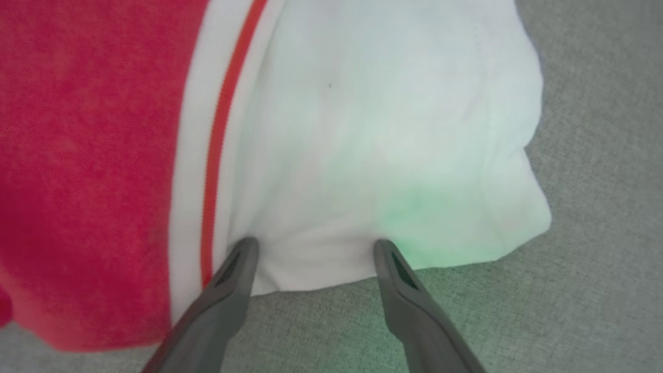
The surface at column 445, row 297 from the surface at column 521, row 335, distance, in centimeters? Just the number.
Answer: 4.2
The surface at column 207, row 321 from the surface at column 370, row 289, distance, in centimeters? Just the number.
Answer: 6.6
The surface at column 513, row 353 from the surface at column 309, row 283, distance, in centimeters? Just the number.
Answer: 9.9
